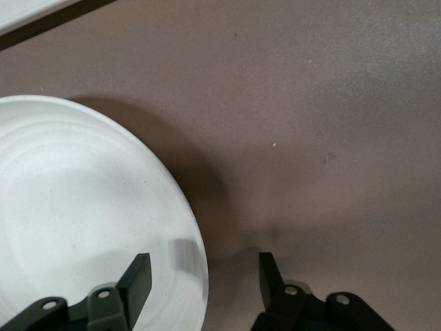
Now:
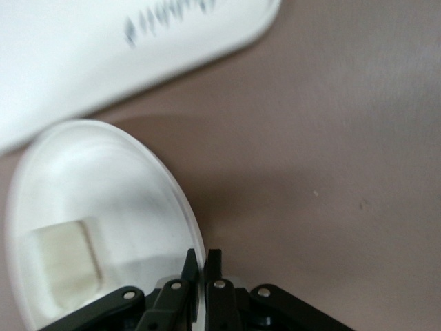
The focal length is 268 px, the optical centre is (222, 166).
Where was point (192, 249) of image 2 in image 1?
on the gripper
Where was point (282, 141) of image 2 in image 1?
[236, 78]
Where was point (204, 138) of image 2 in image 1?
[142, 73]
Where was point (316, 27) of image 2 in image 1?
out of view
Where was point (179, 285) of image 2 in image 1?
on the gripper
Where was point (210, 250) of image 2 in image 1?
on the gripper
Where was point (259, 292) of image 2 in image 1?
on the gripper
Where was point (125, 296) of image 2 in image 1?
on the gripper
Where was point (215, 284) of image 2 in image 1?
on the gripper
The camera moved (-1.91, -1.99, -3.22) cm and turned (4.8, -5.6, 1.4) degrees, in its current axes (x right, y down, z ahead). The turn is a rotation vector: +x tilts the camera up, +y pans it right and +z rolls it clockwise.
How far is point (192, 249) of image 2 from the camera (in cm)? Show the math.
Same point in image 1: it moves with the camera, so can't triangulate
Estimated depth ≈ 15.4 cm
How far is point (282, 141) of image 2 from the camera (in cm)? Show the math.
Same point in image 1: (236, 78)
Lens distortion: small
Corrected for the turn = (236, 78) rotated by (-4.8, 5.6, -1.4) degrees = (260, 101)
Shift in y = 101 − 141 = -40 px
Pixels from centre = 101 − 166 = -65 px
Depth = (focal length × move down − pixels from centre × move ahead) / shift = (268 × (-1.99) − (-65) × (-3.22)) / (-40) = (-533.32 − 209.3) / (-40) = -742.62 / (-40) = 18.6 cm
